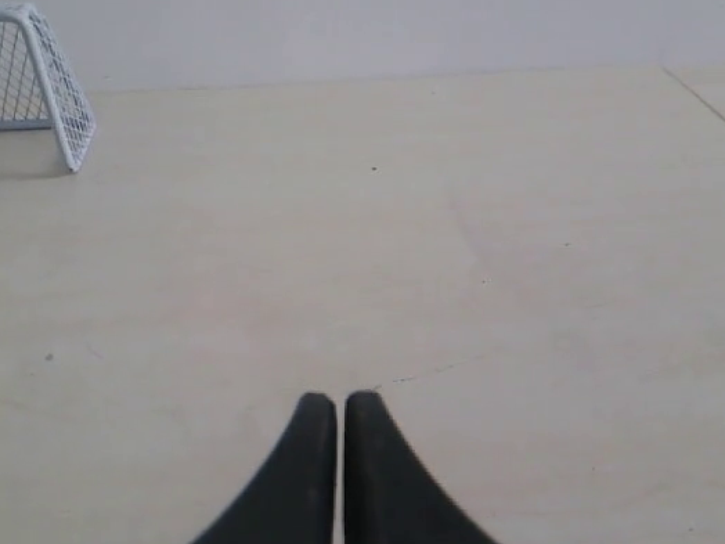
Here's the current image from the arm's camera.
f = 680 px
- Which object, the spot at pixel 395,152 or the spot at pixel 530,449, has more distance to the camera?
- The spot at pixel 395,152.
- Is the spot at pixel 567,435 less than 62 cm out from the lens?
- Yes.
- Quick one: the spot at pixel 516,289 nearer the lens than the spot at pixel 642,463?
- No.
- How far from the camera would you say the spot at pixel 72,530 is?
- 29.4 cm.
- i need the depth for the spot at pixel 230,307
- 40.5 cm.
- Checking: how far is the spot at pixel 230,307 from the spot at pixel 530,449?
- 18.7 cm.
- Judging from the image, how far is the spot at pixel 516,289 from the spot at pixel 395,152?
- 18.7 cm.
